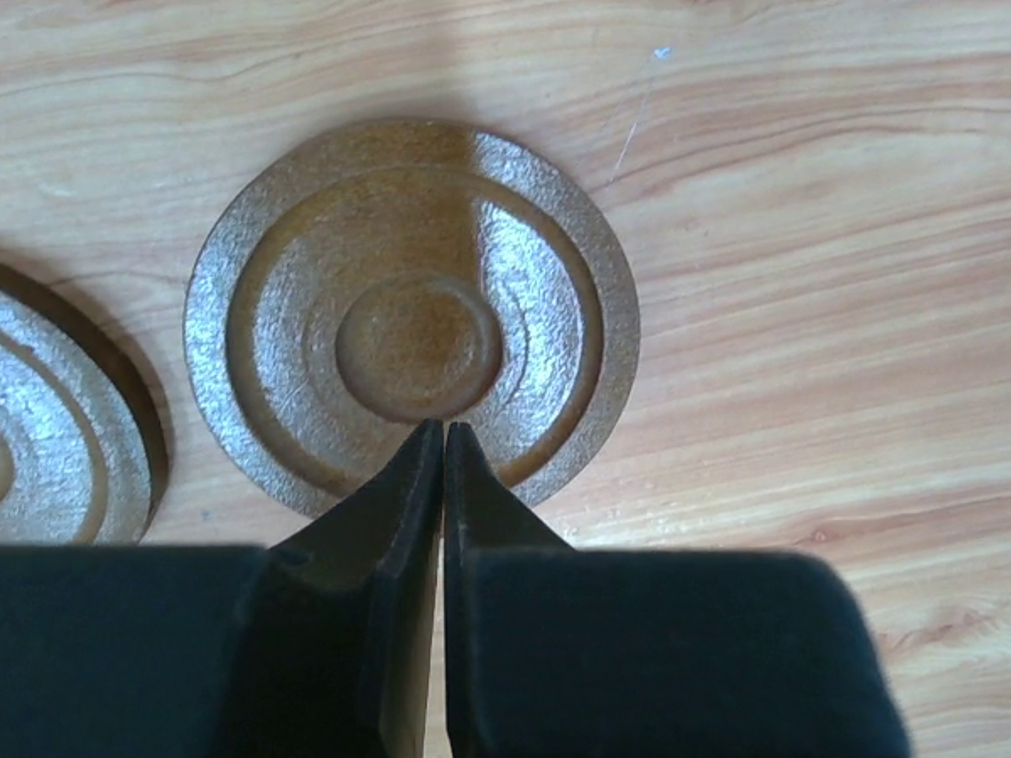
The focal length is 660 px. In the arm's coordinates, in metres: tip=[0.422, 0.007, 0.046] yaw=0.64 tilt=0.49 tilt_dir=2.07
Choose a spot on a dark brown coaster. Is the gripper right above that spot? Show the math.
Dark brown coaster: pixel (407, 272)
Spot straight below the gripper: (441, 400)
Gap right in the picture ≈ -0.007 m
Gap up in the picture ≈ 0.034 m
Picture right, in the arm's axes = (cos(yaw), sin(yaw)) = (cos(0.64), sin(0.64)) = (0.802, 0.597)
Picture up, in the arm's axes = (-sin(yaw), cos(yaw)) = (-0.597, 0.802)
Move = gap right × picture right + gap up × picture up = -0.007 × (0.802, 0.597) + 0.034 × (-0.597, 0.802) = (-0.026, 0.023) m
Target = tip + move = (0.422, 0.007) + (-0.026, 0.023) = (0.396, 0.030) m
Distance to move = √((-0.026)² + 0.023²) = 0.035 m
Lined up (within 0.02 m)? 0.035 ≥ 0.02, so no
